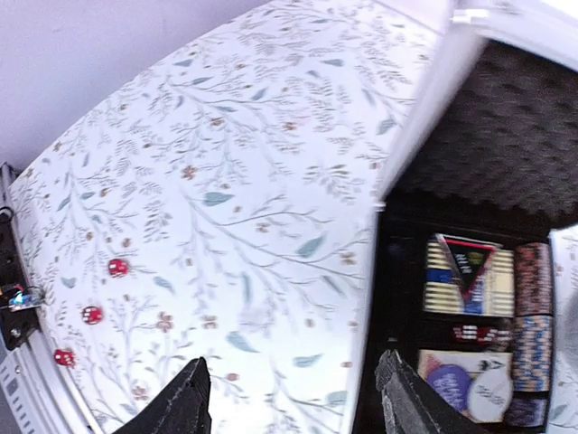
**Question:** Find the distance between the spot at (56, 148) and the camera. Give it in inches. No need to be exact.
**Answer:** 14 in

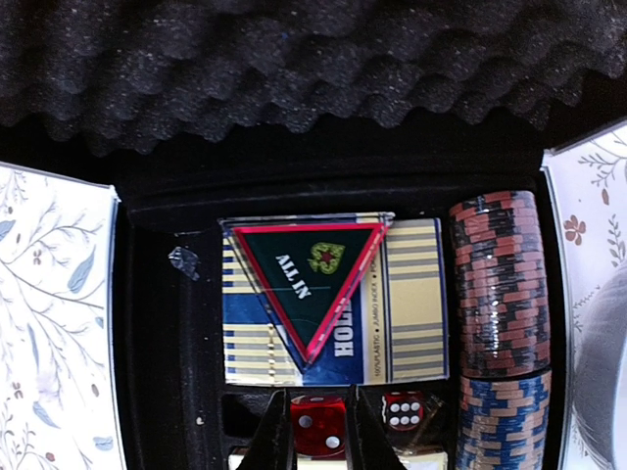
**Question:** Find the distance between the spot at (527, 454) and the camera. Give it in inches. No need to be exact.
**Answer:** 3 in

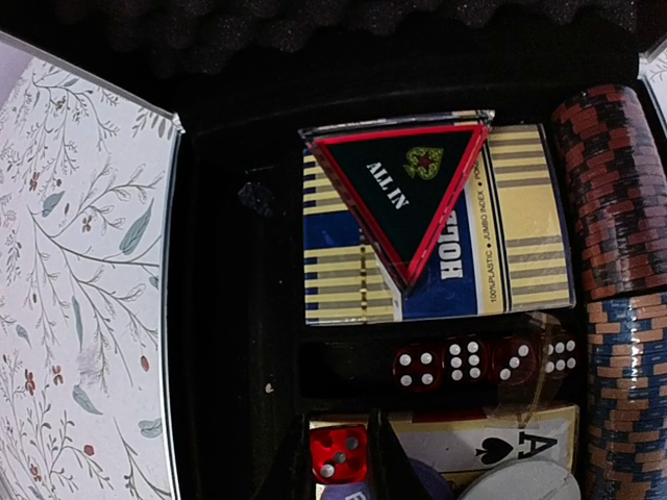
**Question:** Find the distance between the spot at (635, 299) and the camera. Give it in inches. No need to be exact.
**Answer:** 3 in

